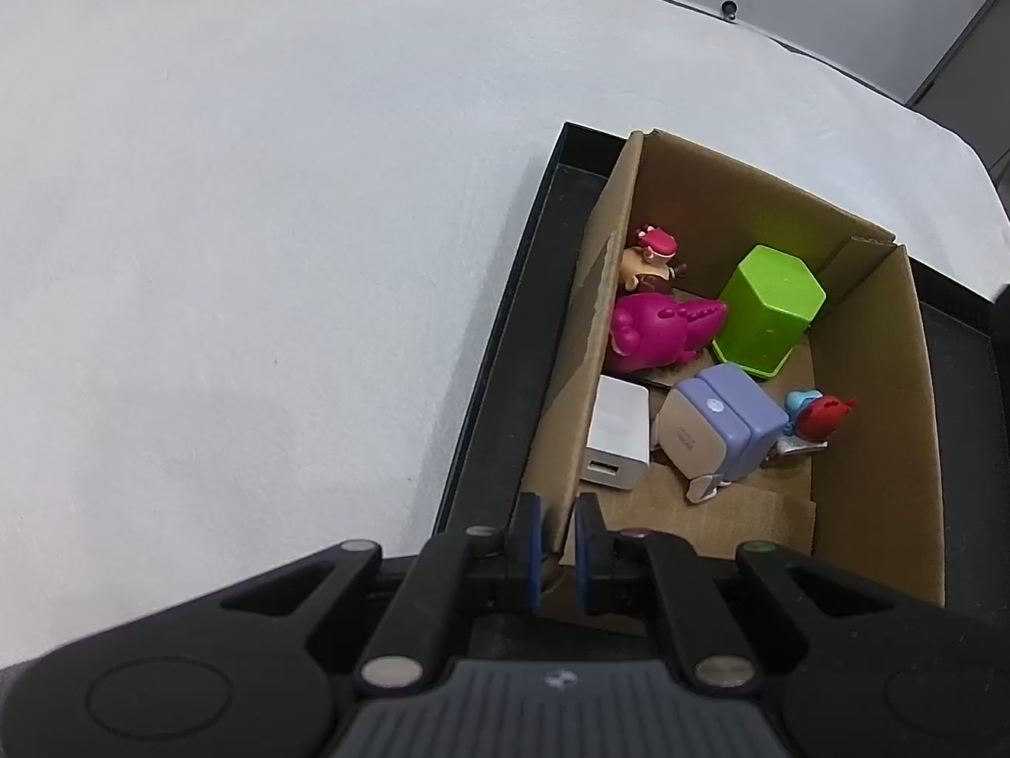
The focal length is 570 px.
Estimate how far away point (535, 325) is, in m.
0.297
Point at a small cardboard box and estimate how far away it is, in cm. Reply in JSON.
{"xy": [863, 503], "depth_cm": 23.5}
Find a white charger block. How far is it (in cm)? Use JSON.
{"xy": [617, 441], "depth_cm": 23.6}
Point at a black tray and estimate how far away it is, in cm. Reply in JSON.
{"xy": [995, 500], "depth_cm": 32.6}
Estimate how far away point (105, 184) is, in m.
0.277
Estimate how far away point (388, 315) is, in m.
0.284
